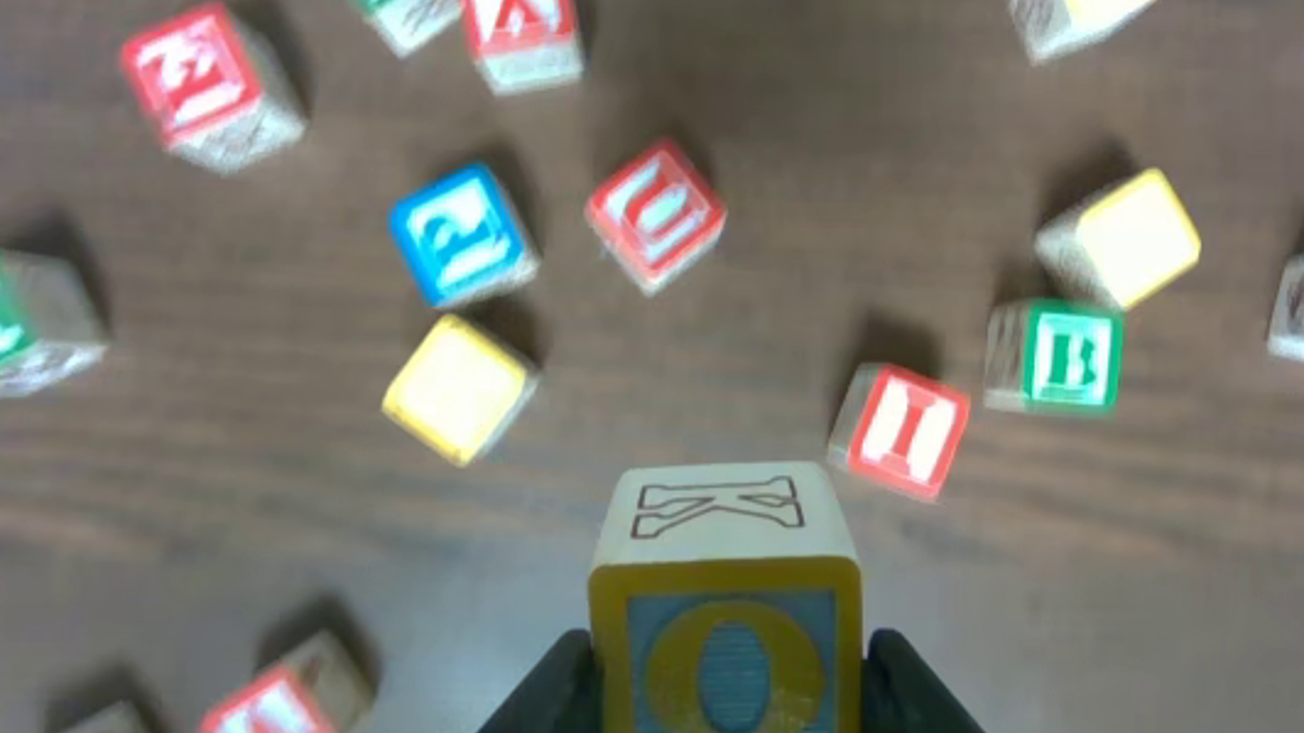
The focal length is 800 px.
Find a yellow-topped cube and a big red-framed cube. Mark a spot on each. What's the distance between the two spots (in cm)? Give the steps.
Yellow-topped cube: pixel (462, 386), depth ≈ 22.9 cm
Big red-framed cube: pixel (653, 212), depth ≈ 23.0 cm
Difference in the image plane ≈ 7.4 cm
Depth difference = 23.0 - 22.9 = 0.1 cm
Distance = √(difference in the image plane² + depth difference²) = √(7.4² + 0.1²) = 7.4 cm
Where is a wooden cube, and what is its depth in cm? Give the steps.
Position in the image: (724, 567)
Edges: (595, 633), (860, 623)
Apparent size = √((860 - 595)² + (633 - 623)²) = 265 px
Actual size ≈ 2.8 cm
Distance = focal length × actual size / apparent size = 800 × 2.8 / 265 = 8.5 cm
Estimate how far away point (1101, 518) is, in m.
0.27
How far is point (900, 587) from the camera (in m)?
0.27
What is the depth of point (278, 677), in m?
0.23
